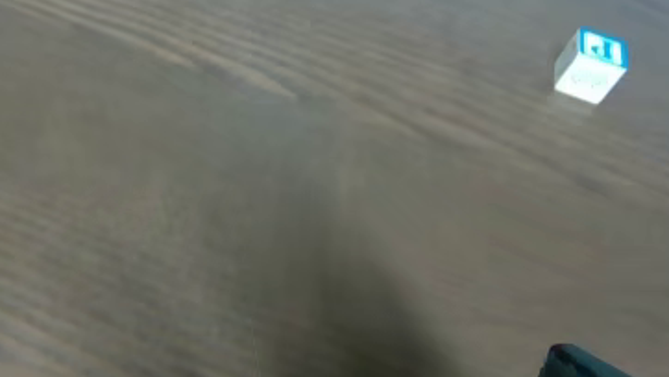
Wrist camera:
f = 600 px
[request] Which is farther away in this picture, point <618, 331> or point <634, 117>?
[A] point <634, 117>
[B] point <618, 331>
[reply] [A]
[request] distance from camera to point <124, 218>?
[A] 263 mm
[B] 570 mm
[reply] [A]
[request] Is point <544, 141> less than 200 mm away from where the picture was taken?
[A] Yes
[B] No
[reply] [B]
